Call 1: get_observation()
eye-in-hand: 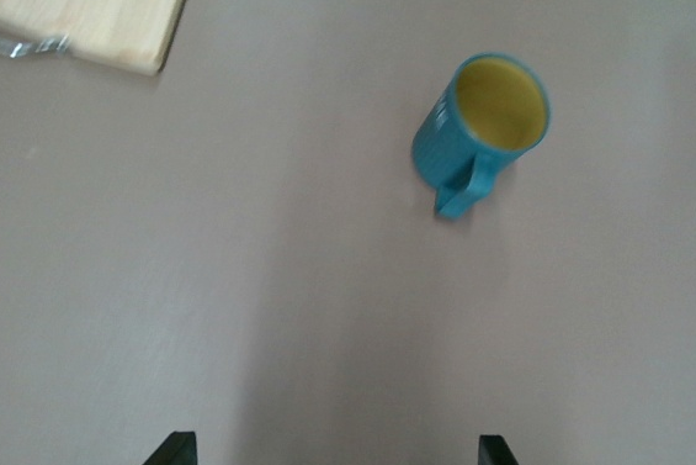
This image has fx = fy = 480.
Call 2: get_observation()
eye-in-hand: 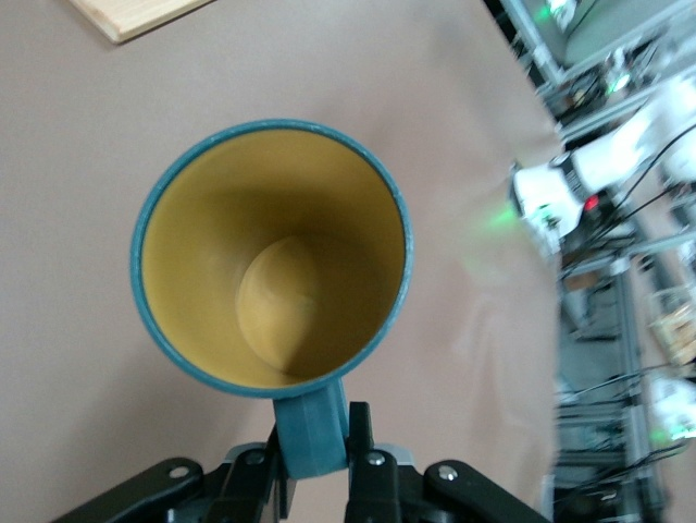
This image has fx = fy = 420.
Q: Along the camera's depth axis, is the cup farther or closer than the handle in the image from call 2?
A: Farther.
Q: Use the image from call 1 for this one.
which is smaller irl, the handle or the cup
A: The handle.
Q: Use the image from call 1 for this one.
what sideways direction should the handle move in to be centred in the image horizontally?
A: Left.
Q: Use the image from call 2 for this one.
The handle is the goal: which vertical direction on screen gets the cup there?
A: Down.
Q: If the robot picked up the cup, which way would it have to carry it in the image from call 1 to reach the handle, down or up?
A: Down.
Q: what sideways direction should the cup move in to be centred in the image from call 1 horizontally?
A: Left.
